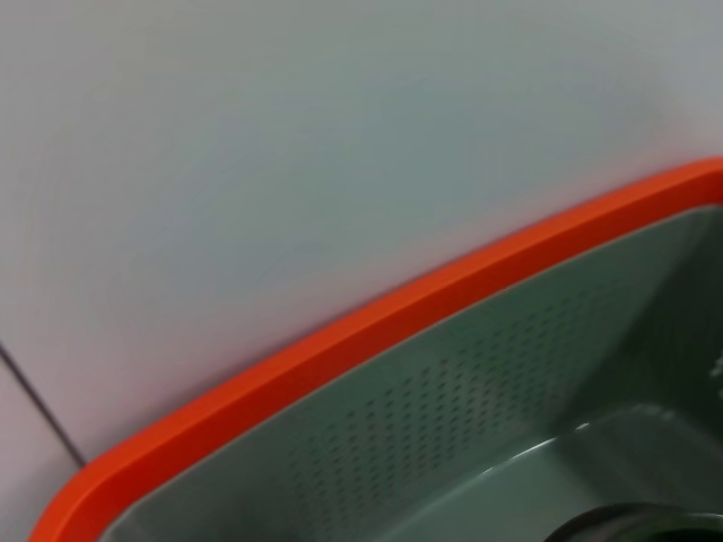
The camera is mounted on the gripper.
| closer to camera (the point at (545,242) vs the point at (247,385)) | The point at (247,385). |
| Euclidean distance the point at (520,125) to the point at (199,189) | 12.0 centimeters. |
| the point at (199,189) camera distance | 22.0 centimeters. |
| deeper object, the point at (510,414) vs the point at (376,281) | The point at (510,414). |
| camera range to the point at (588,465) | 41.2 centimeters. |
